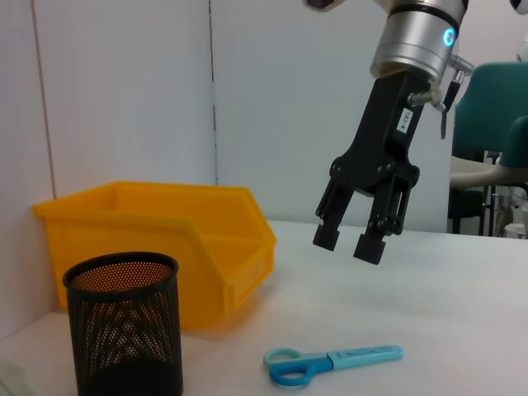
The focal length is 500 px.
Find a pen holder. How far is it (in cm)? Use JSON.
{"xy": [124, 329], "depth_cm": 35.0}
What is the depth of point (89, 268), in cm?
39.2
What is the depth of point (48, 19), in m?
0.521
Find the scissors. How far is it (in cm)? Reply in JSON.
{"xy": [330, 362], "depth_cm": 42.3}
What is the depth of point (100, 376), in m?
0.357
